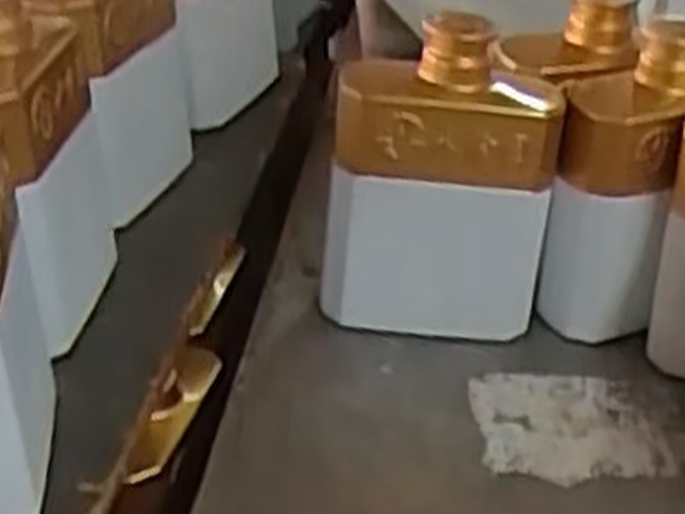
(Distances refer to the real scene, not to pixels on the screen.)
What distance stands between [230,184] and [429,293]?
200 millimetres

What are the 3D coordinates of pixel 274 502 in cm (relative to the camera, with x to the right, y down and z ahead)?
(-3.0, 11.0, 57.0)

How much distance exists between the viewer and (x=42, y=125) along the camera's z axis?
61.0 cm

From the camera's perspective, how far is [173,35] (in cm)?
82.9

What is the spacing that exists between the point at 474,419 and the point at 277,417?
9.8 centimetres

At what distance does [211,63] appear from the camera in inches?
33.09

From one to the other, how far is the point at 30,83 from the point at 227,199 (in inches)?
9.82

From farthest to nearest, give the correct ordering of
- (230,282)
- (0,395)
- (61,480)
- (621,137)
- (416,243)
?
(230,282) > (416,243) > (621,137) > (61,480) > (0,395)

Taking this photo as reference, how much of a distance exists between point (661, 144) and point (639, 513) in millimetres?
181

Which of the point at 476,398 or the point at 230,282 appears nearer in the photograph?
the point at 476,398

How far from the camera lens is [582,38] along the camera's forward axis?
679mm

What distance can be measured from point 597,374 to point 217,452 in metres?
0.20

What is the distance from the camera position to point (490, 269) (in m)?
0.68

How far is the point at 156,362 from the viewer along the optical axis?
601 mm

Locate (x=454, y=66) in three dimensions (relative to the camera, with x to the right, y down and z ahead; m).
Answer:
(0.057, -0.098, 0.647)

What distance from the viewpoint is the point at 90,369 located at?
613 millimetres

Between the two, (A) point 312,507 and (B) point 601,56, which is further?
(B) point 601,56

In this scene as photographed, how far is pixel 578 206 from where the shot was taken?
2.131ft

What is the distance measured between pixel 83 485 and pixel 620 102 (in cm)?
31.6

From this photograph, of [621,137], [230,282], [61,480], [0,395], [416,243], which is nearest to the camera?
[0,395]

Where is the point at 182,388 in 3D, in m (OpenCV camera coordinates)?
(-0.083, 0.068, 0.663)

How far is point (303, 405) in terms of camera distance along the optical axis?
635 millimetres
